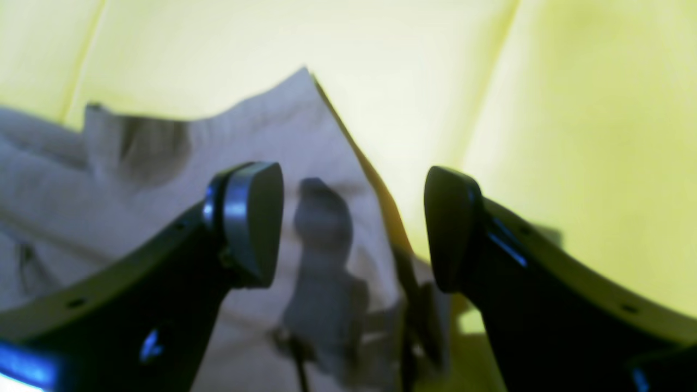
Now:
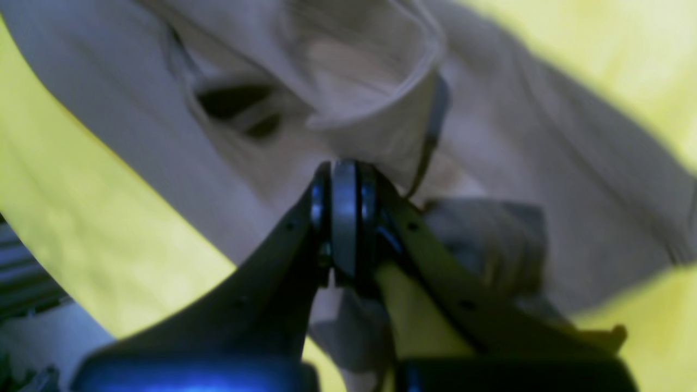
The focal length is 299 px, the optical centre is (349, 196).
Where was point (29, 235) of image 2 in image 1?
out of view
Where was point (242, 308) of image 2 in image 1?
on the gripper
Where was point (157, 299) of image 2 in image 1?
out of view
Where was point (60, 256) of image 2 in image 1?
out of view
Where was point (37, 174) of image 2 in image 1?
out of view
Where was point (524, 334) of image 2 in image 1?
on the gripper
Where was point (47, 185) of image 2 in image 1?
out of view
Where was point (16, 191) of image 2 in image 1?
out of view
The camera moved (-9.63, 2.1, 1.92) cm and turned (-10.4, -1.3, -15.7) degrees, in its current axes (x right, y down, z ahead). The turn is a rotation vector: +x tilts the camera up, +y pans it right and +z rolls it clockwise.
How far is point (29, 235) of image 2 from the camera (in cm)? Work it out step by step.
Match in image 1: out of view, so can't triangulate
Estimated depth ~ 22.9 cm
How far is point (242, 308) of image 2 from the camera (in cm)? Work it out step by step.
Match in image 1: it moves with the camera, so can't triangulate
Estimated depth ~ 5.6 cm
